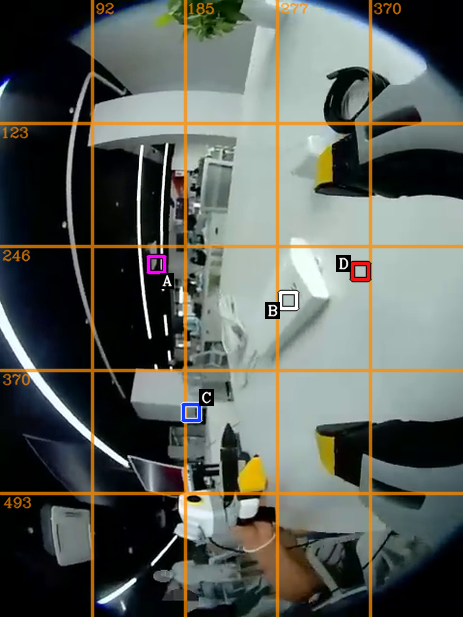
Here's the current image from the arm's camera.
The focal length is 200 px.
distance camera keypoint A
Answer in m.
5.278
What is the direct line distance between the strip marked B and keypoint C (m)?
4.966
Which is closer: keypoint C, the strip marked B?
strip marked B
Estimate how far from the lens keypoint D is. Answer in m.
0.150
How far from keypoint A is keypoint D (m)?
5.685
